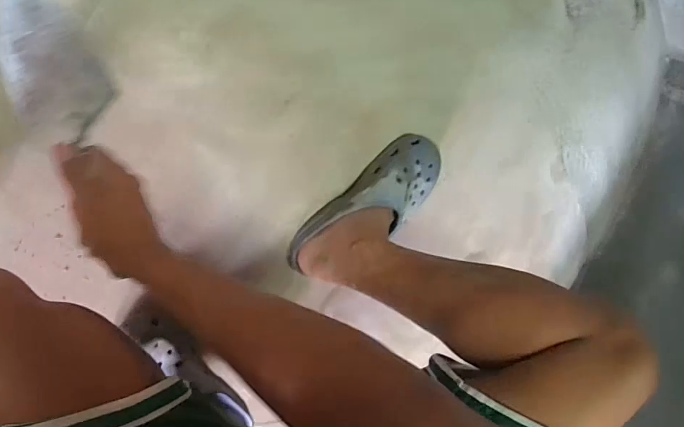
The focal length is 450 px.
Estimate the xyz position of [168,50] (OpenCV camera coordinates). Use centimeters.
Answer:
(-18.1, -18.5, 44.0)

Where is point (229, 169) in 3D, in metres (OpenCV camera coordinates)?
(-0.142, -0.058, 0.553)

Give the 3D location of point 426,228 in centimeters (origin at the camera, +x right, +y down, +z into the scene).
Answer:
(16.8, 2.8, 87.0)

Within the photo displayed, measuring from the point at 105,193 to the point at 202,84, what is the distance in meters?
0.202

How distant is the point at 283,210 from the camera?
0.638 metres

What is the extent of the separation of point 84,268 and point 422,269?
43.7 cm

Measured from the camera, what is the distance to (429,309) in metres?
0.550

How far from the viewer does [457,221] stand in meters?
0.951

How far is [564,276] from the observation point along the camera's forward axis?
1.633 m

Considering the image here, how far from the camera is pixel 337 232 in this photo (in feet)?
2.094

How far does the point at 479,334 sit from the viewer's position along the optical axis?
0.510 metres

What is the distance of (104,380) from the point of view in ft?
0.883

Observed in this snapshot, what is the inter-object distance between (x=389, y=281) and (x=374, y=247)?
5.2 cm

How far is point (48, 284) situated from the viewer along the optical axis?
452mm

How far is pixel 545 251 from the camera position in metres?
1.371
